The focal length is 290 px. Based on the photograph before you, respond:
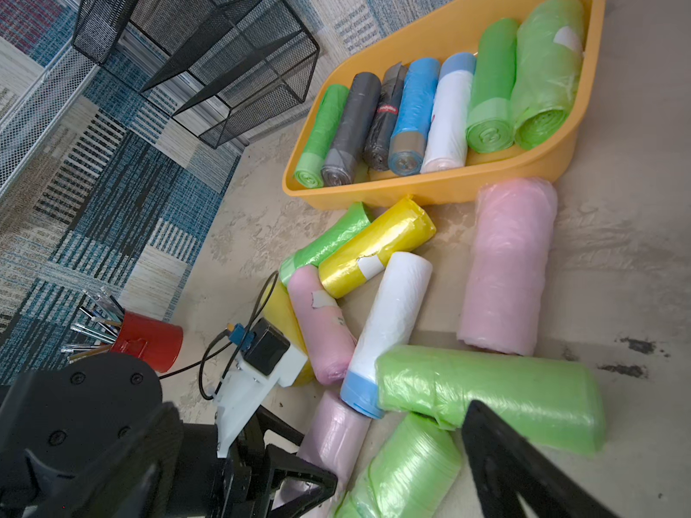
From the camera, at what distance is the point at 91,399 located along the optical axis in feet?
0.47

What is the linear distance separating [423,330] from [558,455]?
124 mm

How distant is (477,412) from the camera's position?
9.4 cm

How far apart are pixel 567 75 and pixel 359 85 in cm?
22.4

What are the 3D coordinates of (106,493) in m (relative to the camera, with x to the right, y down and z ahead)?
(-0.054, 0.049, 0.061)

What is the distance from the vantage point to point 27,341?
511mm

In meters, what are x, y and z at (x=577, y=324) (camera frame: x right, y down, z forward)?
(0.173, 0.046, 0.236)

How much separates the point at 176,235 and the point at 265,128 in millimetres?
346

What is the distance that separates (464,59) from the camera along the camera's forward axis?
0.36 m

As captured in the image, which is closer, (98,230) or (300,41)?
(300,41)

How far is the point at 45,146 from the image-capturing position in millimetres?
529

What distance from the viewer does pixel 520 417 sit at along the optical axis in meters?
0.20

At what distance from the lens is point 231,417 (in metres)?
0.21

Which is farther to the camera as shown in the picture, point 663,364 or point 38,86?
point 38,86

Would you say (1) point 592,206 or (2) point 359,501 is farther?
(1) point 592,206

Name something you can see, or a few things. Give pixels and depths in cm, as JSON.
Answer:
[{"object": "dark roll", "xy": [385, 110], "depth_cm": 40.0}, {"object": "storage box", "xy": [426, 190], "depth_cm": 30.2}]

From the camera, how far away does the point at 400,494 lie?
0.696 ft

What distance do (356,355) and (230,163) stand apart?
29.83 inches
